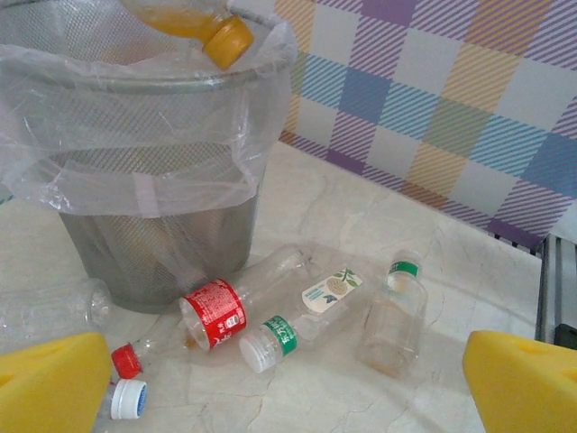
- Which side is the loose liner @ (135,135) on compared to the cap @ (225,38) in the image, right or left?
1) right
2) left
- 2
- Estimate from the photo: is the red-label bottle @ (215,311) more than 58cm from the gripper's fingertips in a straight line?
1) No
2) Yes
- 1
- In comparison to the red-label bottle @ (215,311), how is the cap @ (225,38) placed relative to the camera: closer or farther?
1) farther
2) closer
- 2
